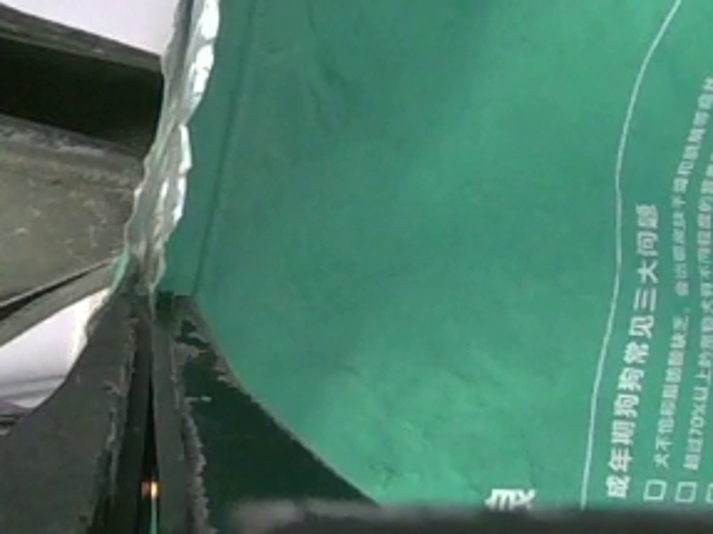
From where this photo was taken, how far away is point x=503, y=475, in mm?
166 mm
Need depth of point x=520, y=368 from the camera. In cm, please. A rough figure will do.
16 cm
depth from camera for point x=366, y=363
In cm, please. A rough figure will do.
15 cm
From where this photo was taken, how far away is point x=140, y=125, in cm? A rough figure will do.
18 cm
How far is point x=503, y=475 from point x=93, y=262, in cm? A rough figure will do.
7 cm
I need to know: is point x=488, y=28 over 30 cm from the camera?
No
